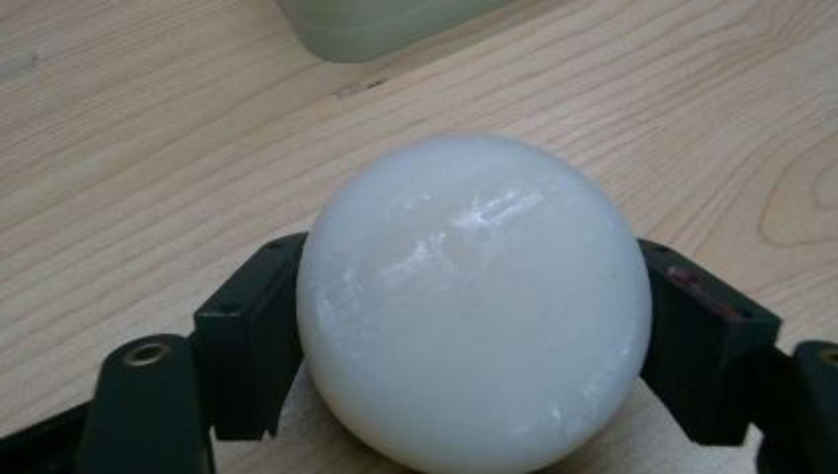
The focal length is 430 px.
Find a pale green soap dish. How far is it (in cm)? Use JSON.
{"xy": [350, 30], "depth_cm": 13.9}
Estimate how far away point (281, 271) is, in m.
0.078
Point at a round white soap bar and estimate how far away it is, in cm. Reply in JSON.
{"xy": [475, 301], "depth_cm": 7.0}
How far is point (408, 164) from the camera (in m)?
0.080
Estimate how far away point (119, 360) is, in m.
0.062
